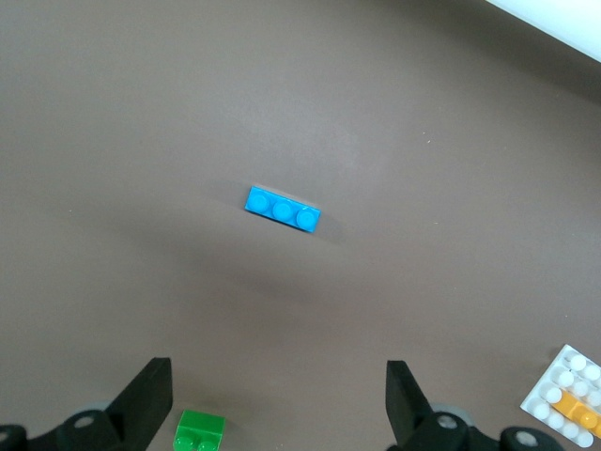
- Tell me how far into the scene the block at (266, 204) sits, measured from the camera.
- around 457 millimeters
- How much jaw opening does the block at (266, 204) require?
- around 31 millimeters
